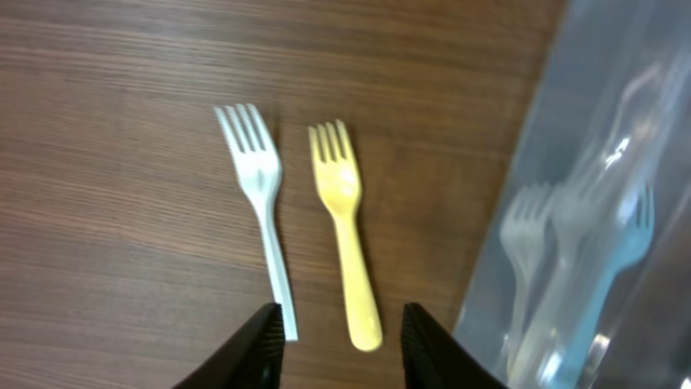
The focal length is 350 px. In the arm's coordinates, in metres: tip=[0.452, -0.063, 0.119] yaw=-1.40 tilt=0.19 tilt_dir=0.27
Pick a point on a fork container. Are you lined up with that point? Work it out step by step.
Fork container: pixel (608, 123)
Where the gripper would land: (348, 197)
Offset right in the image ≈ 0.151 m
Offset up in the image ≈ 0.046 m
Image right, in the arm's axes = (cos(yaw), sin(yaw)) = (cos(-1.40), sin(-1.40)) = (0.170, -0.985)
Image up, in the arm's axes = (-sin(yaw), cos(yaw)) = (0.985, 0.170)
Move = offset right × image right + offset up × image up = 0.151 × (0.170, -0.985) + 0.046 × (0.985, 0.170) = (0.071, -0.141) m
New position = tip + move = (0.452, -0.063) + (0.071, -0.141) = (0.523, -0.204) m
Length of the move = √(0.071² + (-0.141)²) = 0.158 m
Lined up (within 0.02 m)? 0.158 ≥ 0.02, so no
